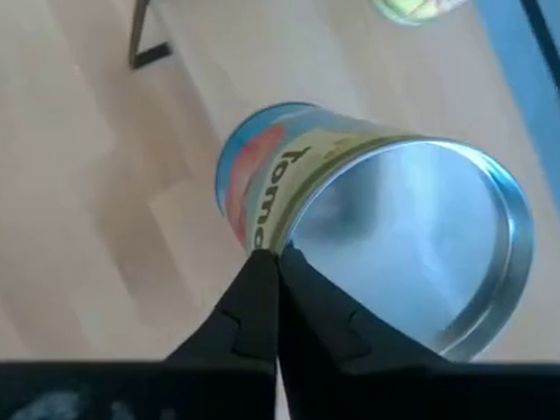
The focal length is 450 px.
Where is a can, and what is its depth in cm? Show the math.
Position in the image: (397, 204)
Endpoints: (234, 131), (523, 286)
Span in the image = √((523 − 234)² + (286 − 131)²) = 328 px
Physical span ≈ 10.7 cm
Depth = focal length × physical span ÷ span in the image = 450 × 10.7 ÷ 328 = 14.7 cm
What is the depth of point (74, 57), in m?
0.373
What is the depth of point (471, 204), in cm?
13.4
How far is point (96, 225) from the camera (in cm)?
37.6
